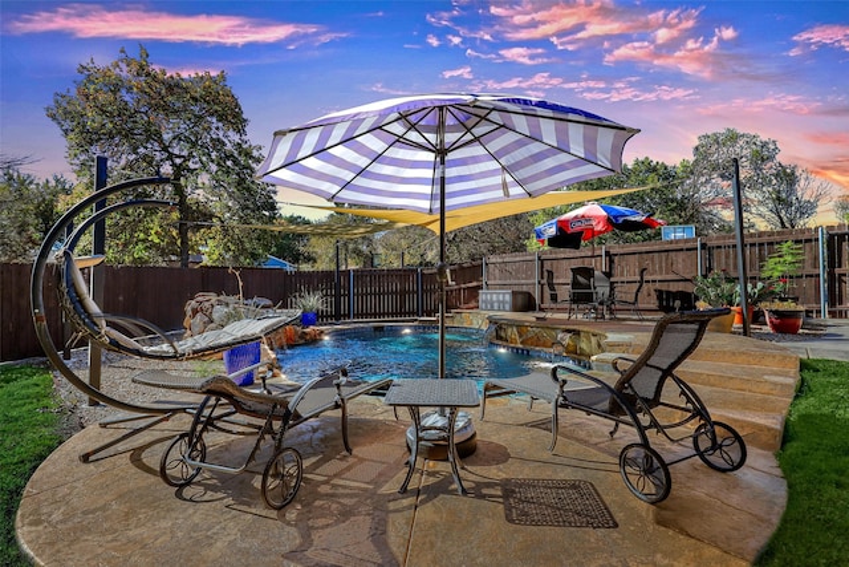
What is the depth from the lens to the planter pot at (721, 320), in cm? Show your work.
Edges: (708, 324), (733, 324)
Actual size across the line of sight ≈ 31.3 cm
Apparent size = 733 − 708 = 25 px
Focal length ≈ 420 px
Depth = focal length × actual size ÷ apparent size = 420 × 31.3 ÷ 25 = 525.8 cm
